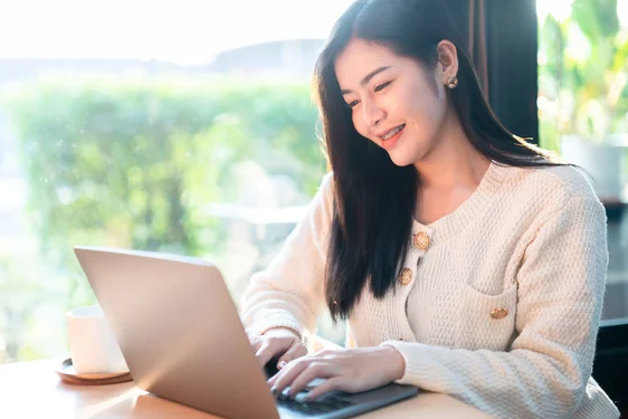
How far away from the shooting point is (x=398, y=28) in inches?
61.4

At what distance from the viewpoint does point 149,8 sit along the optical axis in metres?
2.03

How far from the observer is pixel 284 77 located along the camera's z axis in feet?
7.23

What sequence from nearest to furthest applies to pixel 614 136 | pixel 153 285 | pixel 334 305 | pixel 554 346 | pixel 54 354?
pixel 153 285, pixel 554 346, pixel 334 305, pixel 54 354, pixel 614 136

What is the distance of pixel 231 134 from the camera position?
7.06 feet

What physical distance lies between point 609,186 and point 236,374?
193 cm

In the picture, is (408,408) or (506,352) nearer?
(408,408)

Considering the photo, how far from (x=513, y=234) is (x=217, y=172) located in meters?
0.91

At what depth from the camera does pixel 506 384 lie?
126 centimetres

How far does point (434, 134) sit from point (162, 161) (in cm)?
77

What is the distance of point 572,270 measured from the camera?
139 cm

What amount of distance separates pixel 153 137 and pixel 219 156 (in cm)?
18

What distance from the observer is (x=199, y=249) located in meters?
2.12

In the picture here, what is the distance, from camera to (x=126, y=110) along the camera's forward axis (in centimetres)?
204

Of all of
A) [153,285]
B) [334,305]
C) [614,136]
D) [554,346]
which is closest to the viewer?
[153,285]

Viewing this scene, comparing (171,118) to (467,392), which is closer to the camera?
(467,392)

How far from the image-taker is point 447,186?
65.0 inches

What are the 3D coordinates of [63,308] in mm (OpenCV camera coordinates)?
(-616, 244, 2001)

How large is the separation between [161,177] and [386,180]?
0.64 m

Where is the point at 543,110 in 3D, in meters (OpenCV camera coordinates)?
(0.68, -0.29, 2.42)

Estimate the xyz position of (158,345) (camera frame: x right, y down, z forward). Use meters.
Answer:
(-0.22, 0.20, 1.17)

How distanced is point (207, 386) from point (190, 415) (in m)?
0.06

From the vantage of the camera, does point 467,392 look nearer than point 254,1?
Yes
